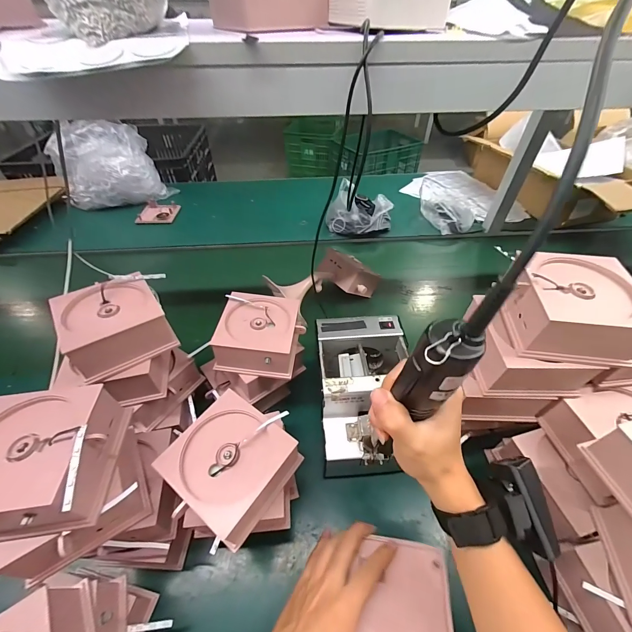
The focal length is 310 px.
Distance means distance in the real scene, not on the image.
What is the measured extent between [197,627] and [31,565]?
0.192 m

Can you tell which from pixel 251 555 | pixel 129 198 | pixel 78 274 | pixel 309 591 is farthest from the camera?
pixel 129 198

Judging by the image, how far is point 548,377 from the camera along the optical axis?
0.337 m

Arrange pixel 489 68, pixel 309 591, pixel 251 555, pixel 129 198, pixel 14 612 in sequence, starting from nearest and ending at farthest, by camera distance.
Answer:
pixel 14 612 → pixel 489 68 → pixel 309 591 → pixel 251 555 → pixel 129 198

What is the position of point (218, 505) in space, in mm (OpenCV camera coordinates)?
(-89, 174, 282)

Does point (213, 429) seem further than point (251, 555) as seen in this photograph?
No

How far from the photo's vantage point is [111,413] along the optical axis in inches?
11.85

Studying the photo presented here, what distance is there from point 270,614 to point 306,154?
2.620 metres

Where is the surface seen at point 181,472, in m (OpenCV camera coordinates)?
(-0.131, 0.152, 0.298)

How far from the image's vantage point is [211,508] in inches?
11.09

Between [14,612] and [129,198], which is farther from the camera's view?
[129,198]

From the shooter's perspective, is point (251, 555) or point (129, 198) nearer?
point (251, 555)

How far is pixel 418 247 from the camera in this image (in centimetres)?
90.6

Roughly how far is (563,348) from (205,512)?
1.228ft

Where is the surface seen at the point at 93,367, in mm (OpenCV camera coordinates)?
(-246, 57, 341)

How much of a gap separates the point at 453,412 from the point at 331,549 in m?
0.214

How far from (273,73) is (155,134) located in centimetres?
132.2

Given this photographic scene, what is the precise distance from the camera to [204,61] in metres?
0.271

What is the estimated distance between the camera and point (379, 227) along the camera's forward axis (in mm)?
848

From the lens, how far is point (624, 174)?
882 mm

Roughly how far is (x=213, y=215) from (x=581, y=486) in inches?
40.54

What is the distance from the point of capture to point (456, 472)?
0.869 ft

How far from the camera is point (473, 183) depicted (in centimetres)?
103.8
